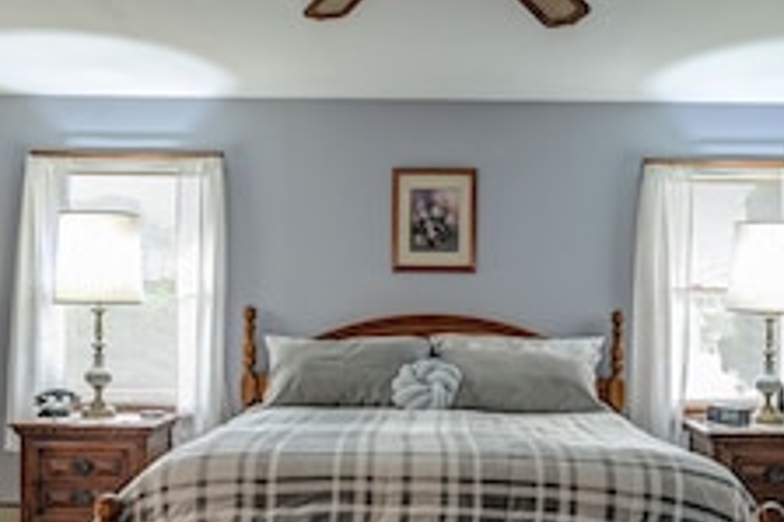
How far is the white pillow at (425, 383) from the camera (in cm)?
481.4
